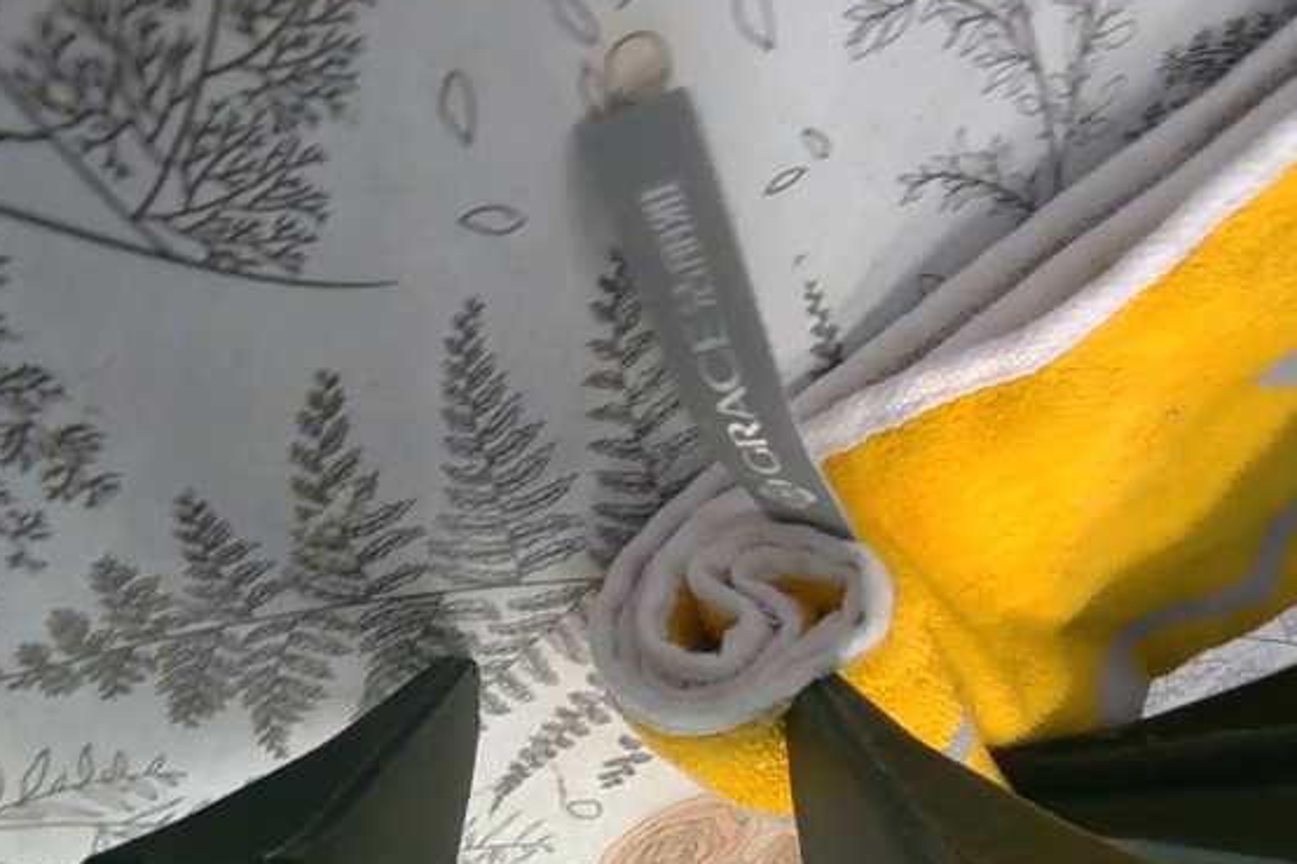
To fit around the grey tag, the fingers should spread 1.2 centimetres.
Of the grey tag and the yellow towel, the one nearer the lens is the grey tag.
